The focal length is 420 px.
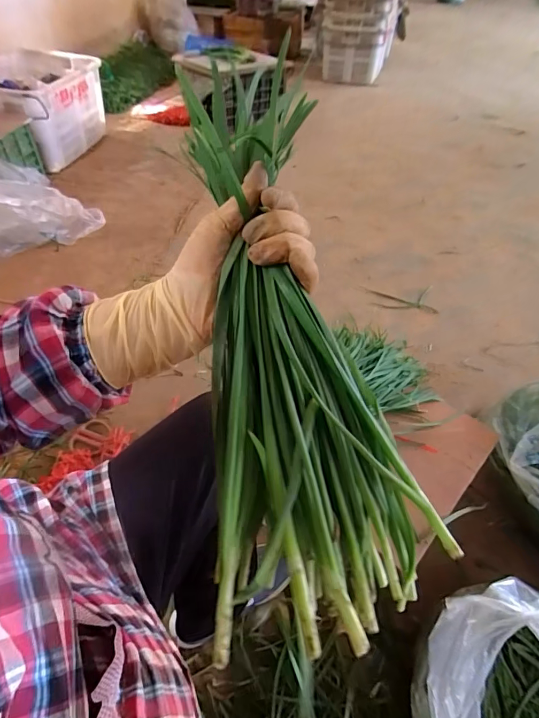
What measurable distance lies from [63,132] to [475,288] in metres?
2.33

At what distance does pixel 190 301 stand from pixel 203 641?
2.222 ft

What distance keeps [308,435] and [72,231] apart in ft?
5.49

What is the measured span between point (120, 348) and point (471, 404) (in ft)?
3.51

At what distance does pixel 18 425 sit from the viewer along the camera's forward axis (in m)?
0.30

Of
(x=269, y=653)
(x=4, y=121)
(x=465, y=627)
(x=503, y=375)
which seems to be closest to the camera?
(x=465, y=627)

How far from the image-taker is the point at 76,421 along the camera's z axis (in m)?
0.32

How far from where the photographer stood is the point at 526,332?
52.36 inches

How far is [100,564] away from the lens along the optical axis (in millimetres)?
437

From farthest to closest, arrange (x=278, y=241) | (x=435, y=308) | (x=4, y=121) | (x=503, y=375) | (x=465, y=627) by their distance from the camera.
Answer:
(x=4, y=121) → (x=435, y=308) → (x=503, y=375) → (x=465, y=627) → (x=278, y=241)

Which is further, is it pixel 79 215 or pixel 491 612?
pixel 79 215

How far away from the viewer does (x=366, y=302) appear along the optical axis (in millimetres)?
1455

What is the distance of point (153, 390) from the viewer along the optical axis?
1.12 m

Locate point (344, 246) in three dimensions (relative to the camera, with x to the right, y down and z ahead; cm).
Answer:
(30.6, -46.2, 170.6)

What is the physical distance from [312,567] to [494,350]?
1229 mm

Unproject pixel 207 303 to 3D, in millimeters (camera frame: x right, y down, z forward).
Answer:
(-43, -39, 288)

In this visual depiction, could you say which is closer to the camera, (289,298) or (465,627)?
(289,298)

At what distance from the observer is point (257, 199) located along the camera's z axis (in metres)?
0.28

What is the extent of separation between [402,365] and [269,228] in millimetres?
624

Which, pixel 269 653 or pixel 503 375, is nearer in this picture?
pixel 269 653

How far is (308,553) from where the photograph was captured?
0.775 ft

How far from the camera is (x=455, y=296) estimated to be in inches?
58.60

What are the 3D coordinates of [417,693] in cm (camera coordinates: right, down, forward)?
(21.4, 48.4, 60.0)
